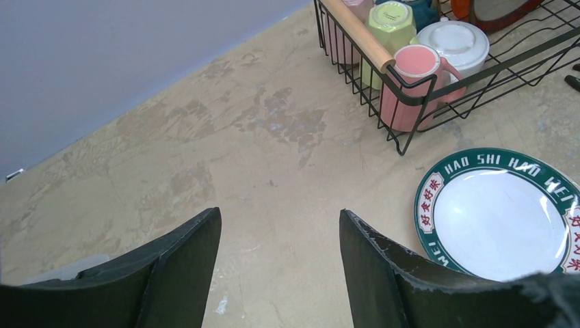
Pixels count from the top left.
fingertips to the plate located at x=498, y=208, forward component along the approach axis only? I'd say 13.4 centimetres.
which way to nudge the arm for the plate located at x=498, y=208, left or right It's right for the plate located at x=498, y=208.
